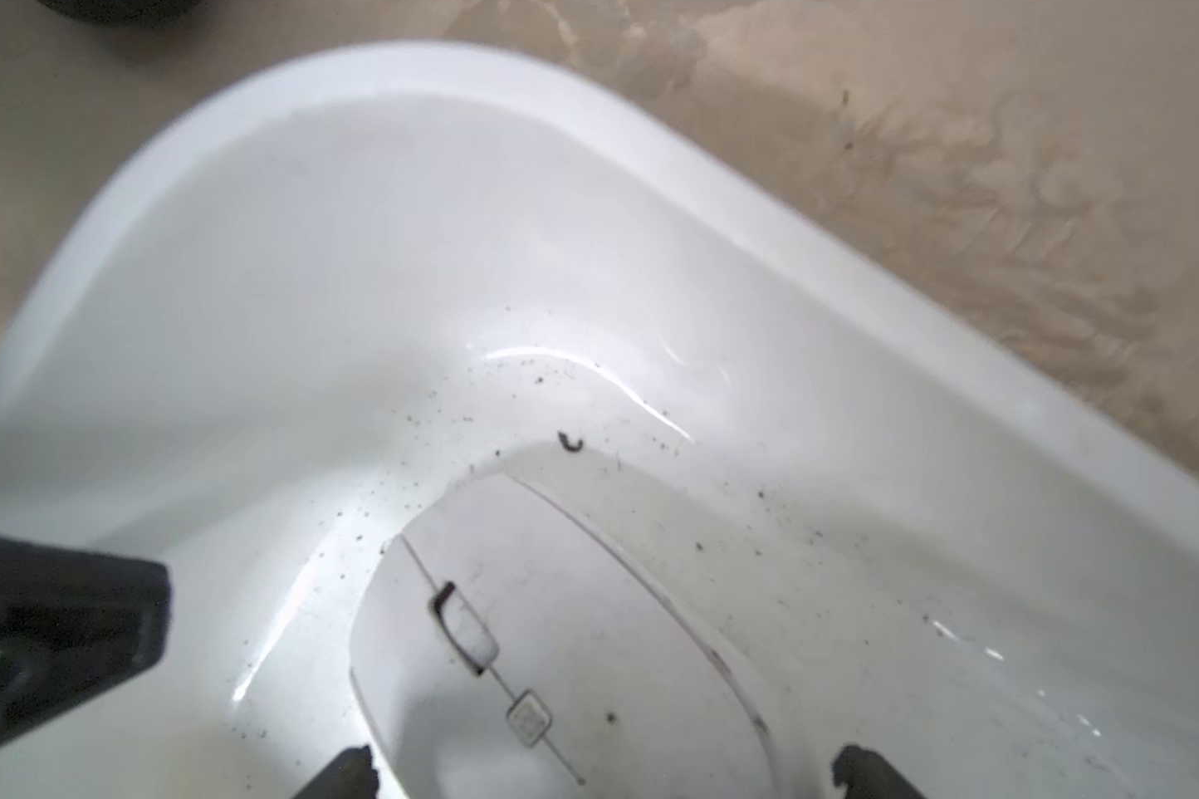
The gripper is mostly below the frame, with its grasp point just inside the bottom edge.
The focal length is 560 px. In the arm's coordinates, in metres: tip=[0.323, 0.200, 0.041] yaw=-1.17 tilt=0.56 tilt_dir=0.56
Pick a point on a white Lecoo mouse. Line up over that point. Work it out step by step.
White Lecoo mouse: at (578, 708)
Going straight down, the gripper lands at: (611, 787)
Error right in the picture ≈ -0.006 m
Error up in the picture ≈ 0.012 m
Picture right, in the arm's axes = (cos(yaw), sin(yaw)) = (cos(-1.17), sin(-1.17)) = (0.390, -0.921)
Picture up, in the arm's axes = (-sin(yaw), cos(yaw)) = (0.921, 0.390)
Move = error right × picture right + error up × picture up = -0.006 × (0.390, -0.921) + 0.012 × (0.921, 0.390) = (0.009, 0.010) m
Target = tip + move = (0.323, 0.200) + (0.009, 0.010) = (0.332, 0.210) m
Distance to move = √(0.009² + 0.010²) = 0.013 m
Lined up before moving (within 0.02 m)? 0.013 < 0.02, so yes
